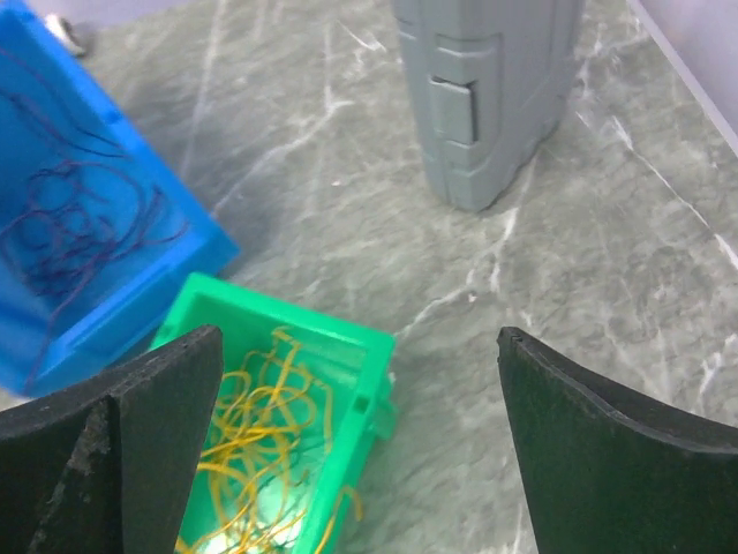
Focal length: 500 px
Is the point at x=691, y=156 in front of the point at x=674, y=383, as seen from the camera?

nope

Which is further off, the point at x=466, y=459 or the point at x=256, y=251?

It would be the point at x=256, y=251.

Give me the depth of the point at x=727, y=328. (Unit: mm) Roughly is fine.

Its depth is about 284 mm.

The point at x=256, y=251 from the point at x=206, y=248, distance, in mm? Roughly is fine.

Close to 56 mm.

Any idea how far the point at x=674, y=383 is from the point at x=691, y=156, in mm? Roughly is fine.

The distance is about 159 mm.

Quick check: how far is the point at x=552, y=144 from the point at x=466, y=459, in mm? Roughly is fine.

Estimated: 225 mm.

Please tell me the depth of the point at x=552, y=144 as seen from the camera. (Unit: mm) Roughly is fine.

Somewhere near 355 mm.

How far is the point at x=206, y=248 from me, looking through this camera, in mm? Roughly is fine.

313 mm, roughly.

